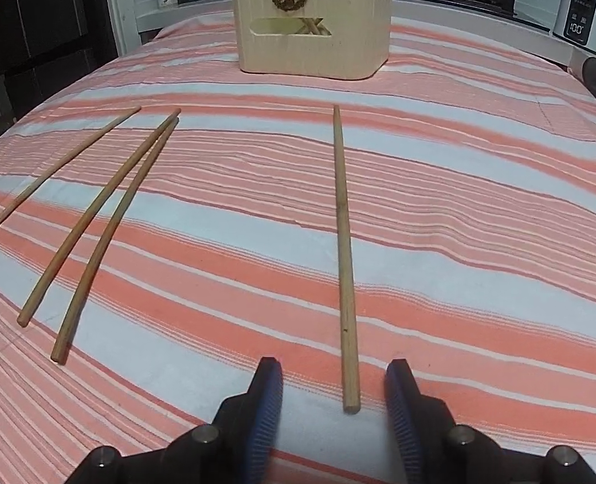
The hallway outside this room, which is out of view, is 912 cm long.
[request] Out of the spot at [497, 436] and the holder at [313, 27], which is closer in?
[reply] The spot at [497, 436].
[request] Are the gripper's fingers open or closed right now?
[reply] They are open.
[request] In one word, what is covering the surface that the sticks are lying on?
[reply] Tablecloth
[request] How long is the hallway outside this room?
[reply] The hallway is 912 cm long.
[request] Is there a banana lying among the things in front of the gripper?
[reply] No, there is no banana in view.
